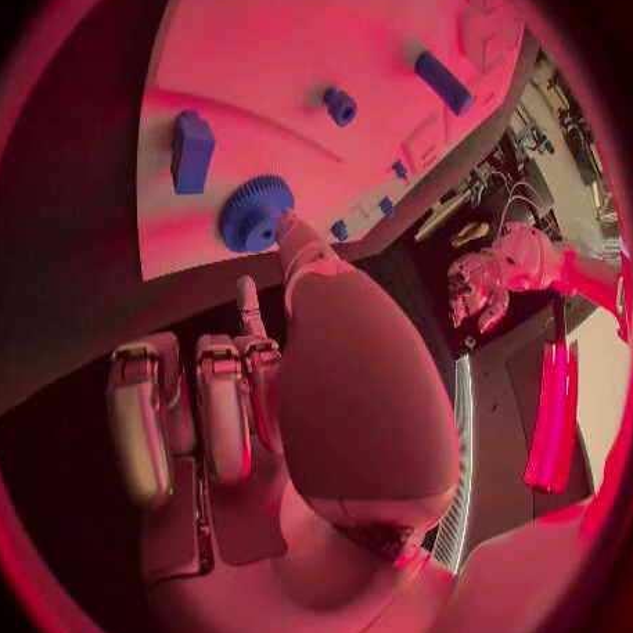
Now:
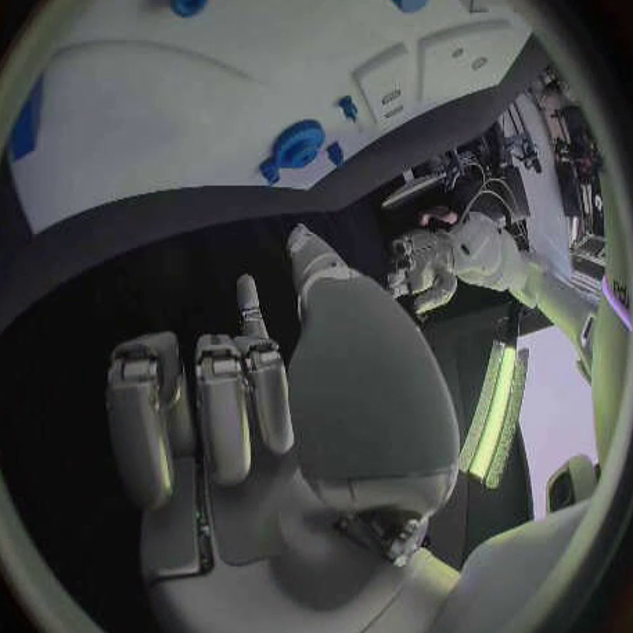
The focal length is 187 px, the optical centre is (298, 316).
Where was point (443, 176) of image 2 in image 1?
[468, 193]
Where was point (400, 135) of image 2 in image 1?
[433, 175]
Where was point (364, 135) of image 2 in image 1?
[407, 185]
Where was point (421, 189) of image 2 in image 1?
[450, 212]
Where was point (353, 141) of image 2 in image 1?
[399, 193]
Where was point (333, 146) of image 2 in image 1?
[384, 201]
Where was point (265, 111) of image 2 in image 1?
[345, 185]
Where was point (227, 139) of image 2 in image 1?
[317, 209]
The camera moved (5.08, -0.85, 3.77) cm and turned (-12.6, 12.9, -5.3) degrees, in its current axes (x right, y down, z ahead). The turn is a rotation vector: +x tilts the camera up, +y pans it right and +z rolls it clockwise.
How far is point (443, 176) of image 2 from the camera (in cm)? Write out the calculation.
In image 1: (468, 193)
Lens distortion: too large to triangulate
Estimated depth ≈ 103.9 cm
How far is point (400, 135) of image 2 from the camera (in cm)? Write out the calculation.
In image 1: (433, 175)
Lens distortion: too large to triangulate
Estimated depth ≈ 24.5 cm
